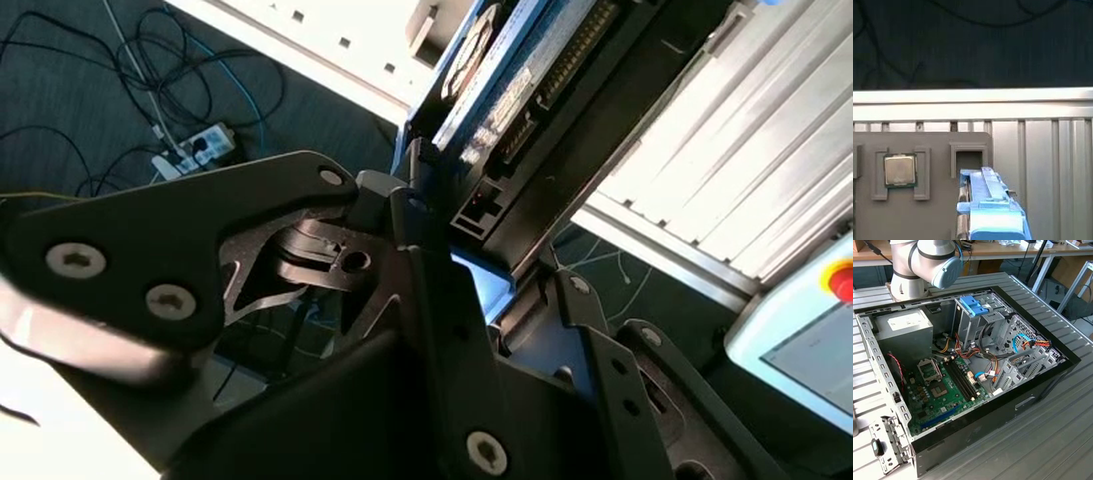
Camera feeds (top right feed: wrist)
Question: Which is further off, the disk near (991, 234) or the point at (854, 169)?
Answer: The point at (854, 169)

Question: Could you estimate how far the point at (957, 118) is from the camera, in cm?
Answer: 44.6 cm

Question: which one closer to camera, the point at (861, 121) or the point at (872, 87)?
Answer: The point at (861, 121)

Question: Between the little chip near (898, 172) and the point at (894, 25), what's closest to the camera?
Answer: The little chip near (898, 172)

Question: Tell me the distance from the viewpoint to the point at (1068, 144). Report lengths in cm.
Answer: 45.3 cm

Question: depth from camera for the point at (1030, 61)
Report lengths in cm.
Answer: 130.7 cm

Question: What is the true 3D distance from the little chip near (898, 172) to the disk near (991, 234), in cm?
Answer: 31.9 cm

Question: Calculate the distance from the point at (872, 87) to the point at (957, 118). Report lengths in cm.
Answer: 89.7 cm

